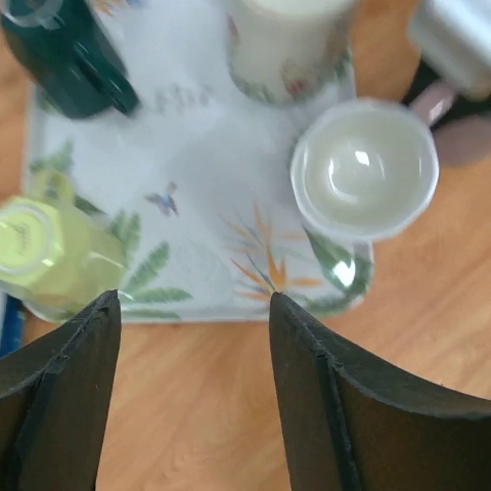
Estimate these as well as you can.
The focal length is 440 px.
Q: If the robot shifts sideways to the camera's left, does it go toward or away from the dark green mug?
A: Toward.
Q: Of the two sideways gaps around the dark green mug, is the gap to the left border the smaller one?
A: Yes.
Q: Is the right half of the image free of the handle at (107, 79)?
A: Yes.
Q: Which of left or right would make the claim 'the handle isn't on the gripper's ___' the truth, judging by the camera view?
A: Right.
